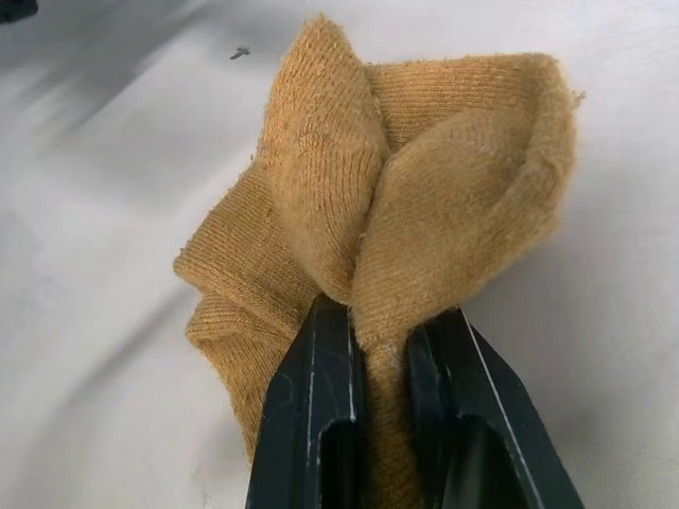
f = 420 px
depth reading for point (381, 354):
64 mm
point (657, 473) depth value:
76 mm
mustard sock (x, y):
(403, 203)
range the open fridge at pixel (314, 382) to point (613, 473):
no open fridge in view
